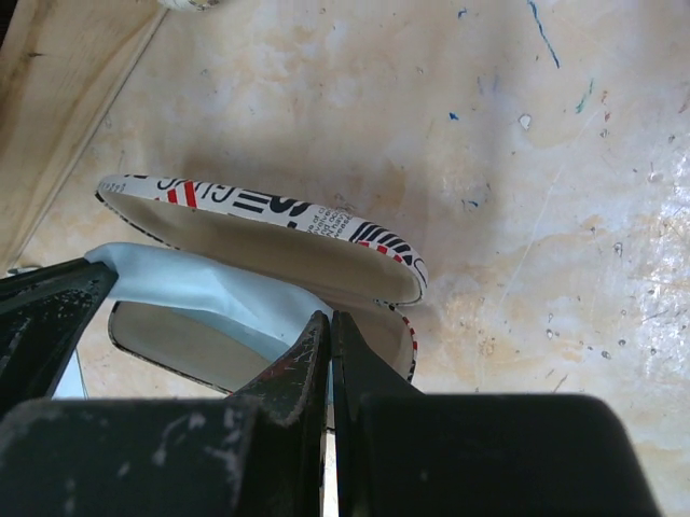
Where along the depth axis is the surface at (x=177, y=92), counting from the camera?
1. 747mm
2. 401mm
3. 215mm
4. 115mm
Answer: 3.
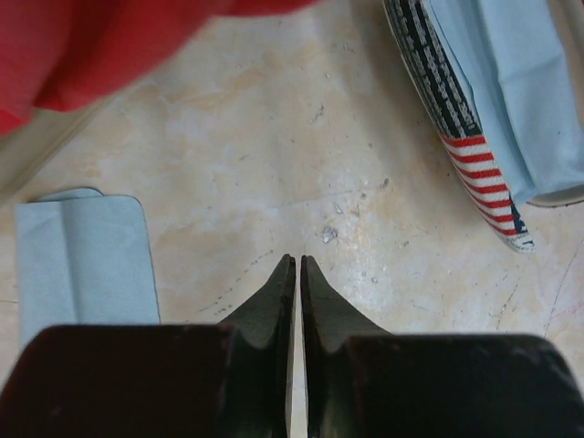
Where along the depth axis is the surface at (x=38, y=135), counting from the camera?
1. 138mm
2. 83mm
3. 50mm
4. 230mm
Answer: 1.
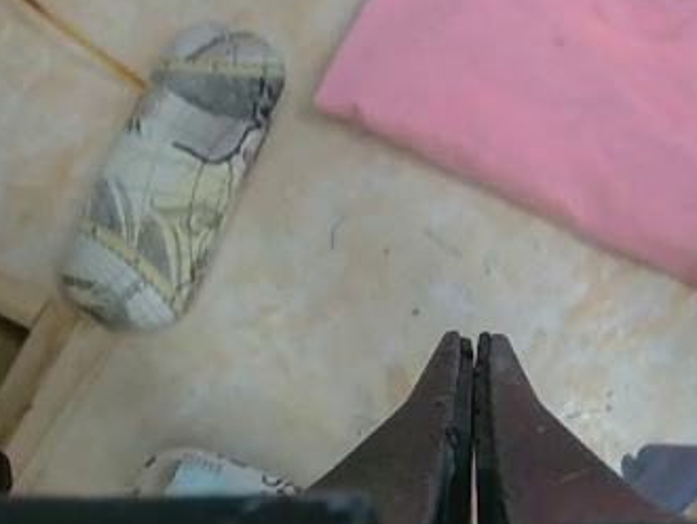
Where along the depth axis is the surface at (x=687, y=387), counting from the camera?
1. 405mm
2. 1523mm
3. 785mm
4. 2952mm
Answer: 1.
